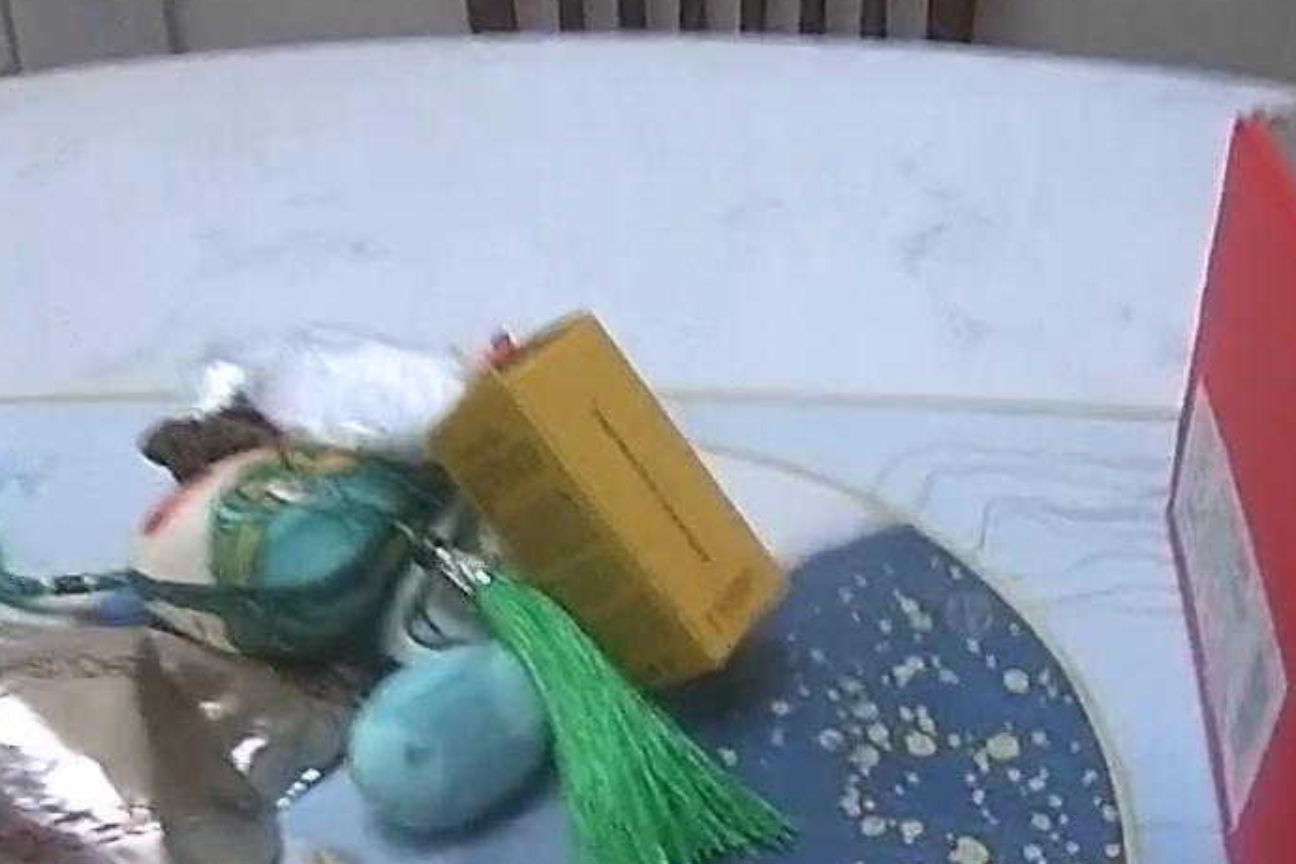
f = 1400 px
Q: Please work out how wide the box at (556, 446) is. In cm, please.
A: approximately 4.2cm
Q: Measure the box at (556, 446) for me, longest side. In cm, please.
A: approximately 7.3cm
Q: How much distance lies between the box at (556, 446) and the green tassel at (660, 810), point to point in cm?
A: approximately 7.2cm
